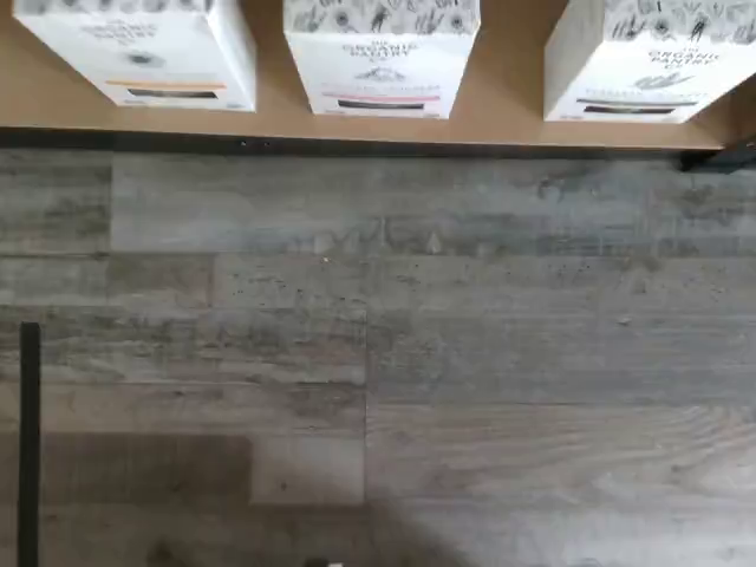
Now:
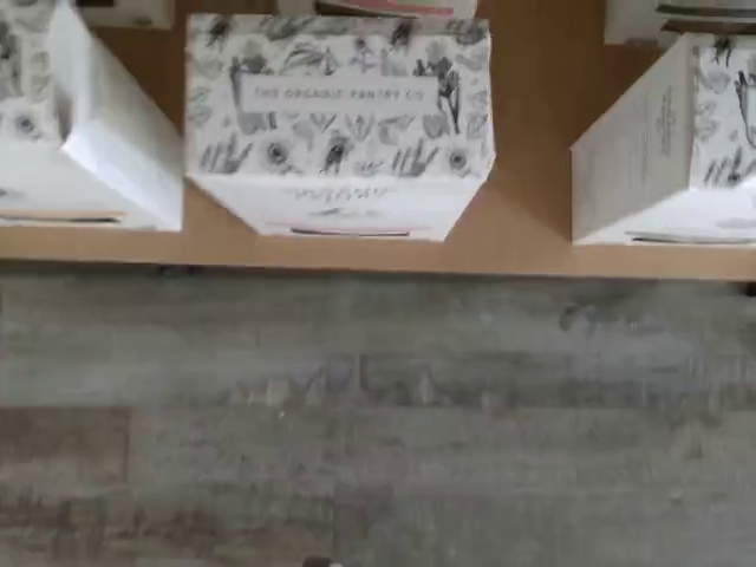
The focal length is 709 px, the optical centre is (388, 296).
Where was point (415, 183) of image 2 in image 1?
[429, 39]
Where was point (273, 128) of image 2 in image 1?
[340, 2]
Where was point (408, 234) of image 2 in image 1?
[422, 107]
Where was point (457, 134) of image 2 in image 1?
[456, 5]
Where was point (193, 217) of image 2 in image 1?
[264, 100]
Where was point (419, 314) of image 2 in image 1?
[431, 185]
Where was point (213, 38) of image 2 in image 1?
out of view
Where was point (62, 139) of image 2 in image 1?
[205, 11]
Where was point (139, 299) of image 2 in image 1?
[219, 172]
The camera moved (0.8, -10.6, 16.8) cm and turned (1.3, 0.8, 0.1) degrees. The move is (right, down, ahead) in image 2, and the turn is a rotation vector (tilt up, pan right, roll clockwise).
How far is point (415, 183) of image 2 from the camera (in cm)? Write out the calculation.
Same point in image 1: (429, 39)
Lens distortion: small
Without the rotation = (429, 39) rotated by (-1.3, -0.8, -0.1) degrees = (418, 57)
Parallax in y = 57 − 183 = -126 px
Pixels from centre = 57 − 296 = -239 px
Depth = (focal length × move down − pixels from centre × move ahead) ÷ parallax = (709 × (-10.6) − (-239) × 16.8) ÷ (-126) = (-7515.4 − (-4015.2)) ÷ (-126) = -3500.2 ÷ (-126) = 27.8 cm
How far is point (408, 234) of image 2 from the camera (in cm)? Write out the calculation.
Same point in image 1: (422, 107)
Lens distortion: small
Without the rotation = (422, 107) rotated by (-1.3, -0.8, -0.1) degrees = (412, 124)
Parallax in y = 124 − 234 = -110 px
Pixels from centre = 124 − 296 = -172 px
Depth = (focal length × move down − pixels from centre × move ahead) ÷ parallax = (709 × (-10.6) − (-172) × 16.8) ÷ (-110) = (-7515.4 − (-2889.6)) ÷ (-110) = -4625.8 ÷ (-110) = 42.1 cm
